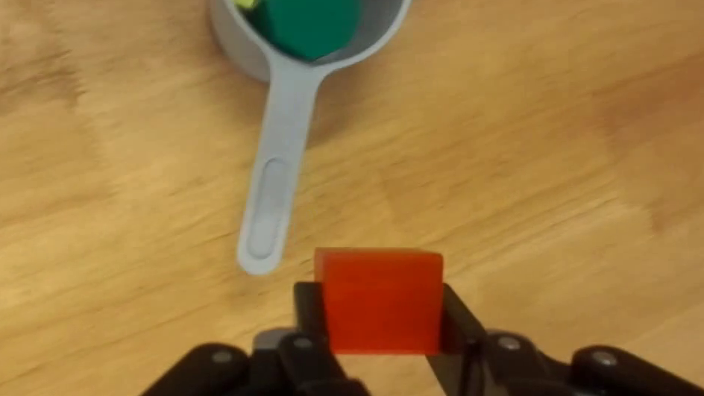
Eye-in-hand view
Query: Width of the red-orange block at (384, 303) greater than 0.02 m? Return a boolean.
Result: True
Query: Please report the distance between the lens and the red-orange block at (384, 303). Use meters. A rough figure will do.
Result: 0.16
